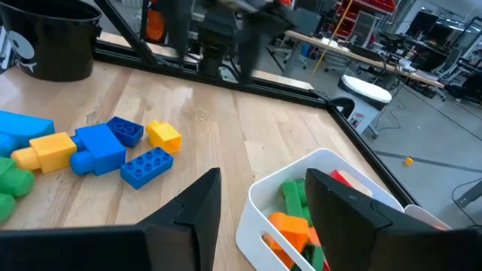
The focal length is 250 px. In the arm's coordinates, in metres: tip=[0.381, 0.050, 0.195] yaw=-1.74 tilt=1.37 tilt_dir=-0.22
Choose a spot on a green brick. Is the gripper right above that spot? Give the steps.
Green brick: pixel (288, 187)
Going straight down, the gripper lands: below the image
Gap right in the image ≈ 0.089 m
Gap up in the image ≈ 0.156 m
Image right, in the arm's axes = (cos(yaw), sin(yaw)) = (cos(-1.74), sin(-1.74)) = (-0.168, -0.986)
Image up, in the arm's axes = (-sin(yaw), cos(yaw)) = (0.986, -0.168)
Move = gap right * image right + gap up * image up = 0.089 * (-0.168, -0.986) + 0.156 * (0.986, -0.168) = (0.139, -0.114) m
Goal = tip + move = (0.381, 0.050) + (0.139, -0.114) = (0.520, -0.064) m
Length of the move = sqrt(0.139^2 + (-0.114)^2) = 0.180 m
Lined up (within 0.02 m)? 0.180 >= 0.02, so no
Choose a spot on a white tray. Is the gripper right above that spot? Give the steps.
White tray: pixel (265, 203)
Going straight down, the gripper lands: below the image
Gap right in the image ≈ 0.067 m
Gap up in the image ≈ 0.150 m
Image right, in the arm's axes = (cos(yaw), sin(yaw)) = (cos(-1.74), sin(-1.74)) = (-0.168, -0.986)
Image up, in the arm's axes = (-sin(yaw), cos(yaw)) = (0.986, -0.168)
Move = gap right * image right + gap up * image up = 0.067 * (-0.168, -0.986) + 0.150 * (0.986, -0.168) = (0.137, -0.091) m
Goal = tip + move = (0.381, 0.050) + (0.137, -0.091) = (0.518, -0.041) m
Length of the move = sqrt(0.137^2 + (-0.091)^2) = 0.164 m
Lined up (within 0.02 m)? 0.164 >= 0.02, so no
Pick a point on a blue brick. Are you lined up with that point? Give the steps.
Blue brick: pixel (141, 169)
Going straight down, the gripper lands: below the image
Gap right in the image ≈ -0.102 m
Gap up in the image ≈ 0.159 m
Image right, in the arm's axes = (cos(yaw), sin(yaw)) = (cos(-1.74), sin(-1.74)) = (-0.168, -0.986)
Image up, in the arm's axes = (-sin(yaw), cos(yaw)) = (0.986, -0.168)
Move = gap right * image right + gap up * image up = -0.102 * (-0.168, -0.986) + 0.159 * (0.986, -0.168) = (0.174, 0.074) m
Goal = tip + move = (0.381, 0.050) + (0.174, 0.074) = (0.555, 0.124) m
Length of the move = sqrt(0.174^2 + 0.074^2) = 0.189 m
Lined up (within 0.02 m)? 0.189 >= 0.02, so no
